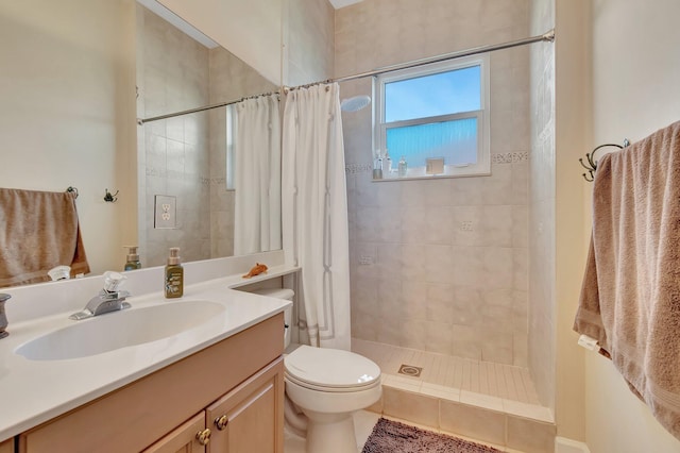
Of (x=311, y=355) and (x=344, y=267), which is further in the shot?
(x=344, y=267)

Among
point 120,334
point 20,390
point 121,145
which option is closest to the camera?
point 20,390

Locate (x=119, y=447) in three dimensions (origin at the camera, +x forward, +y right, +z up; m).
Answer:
(0.56, -0.42, -0.42)

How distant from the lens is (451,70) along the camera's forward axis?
7.41 ft

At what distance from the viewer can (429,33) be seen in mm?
2205

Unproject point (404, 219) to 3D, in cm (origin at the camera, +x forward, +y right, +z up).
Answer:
(228, 50, 5)

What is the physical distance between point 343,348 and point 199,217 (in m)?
1.11

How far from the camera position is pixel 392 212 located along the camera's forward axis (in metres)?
2.31

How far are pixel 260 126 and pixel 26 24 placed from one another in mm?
1073

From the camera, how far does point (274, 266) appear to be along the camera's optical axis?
187 centimetres

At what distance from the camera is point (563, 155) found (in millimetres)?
1303

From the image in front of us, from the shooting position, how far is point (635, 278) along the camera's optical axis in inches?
30.7

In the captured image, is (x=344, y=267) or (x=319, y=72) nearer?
(x=344, y=267)

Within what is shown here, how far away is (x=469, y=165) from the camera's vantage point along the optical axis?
2133 mm

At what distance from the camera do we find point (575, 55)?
4.23ft

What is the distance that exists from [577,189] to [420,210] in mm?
1039

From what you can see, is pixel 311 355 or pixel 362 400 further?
pixel 311 355

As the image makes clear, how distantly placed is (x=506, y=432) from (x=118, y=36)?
2.42m

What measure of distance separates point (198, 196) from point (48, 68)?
25.9 inches

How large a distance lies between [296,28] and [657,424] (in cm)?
262

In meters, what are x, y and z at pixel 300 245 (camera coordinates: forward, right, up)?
(1.87, -0.26, -0.12)

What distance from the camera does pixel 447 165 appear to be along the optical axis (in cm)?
220

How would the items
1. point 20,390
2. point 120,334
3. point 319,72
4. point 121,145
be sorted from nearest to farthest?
point 20,390, point 120,334, point 121,145, point 319,72
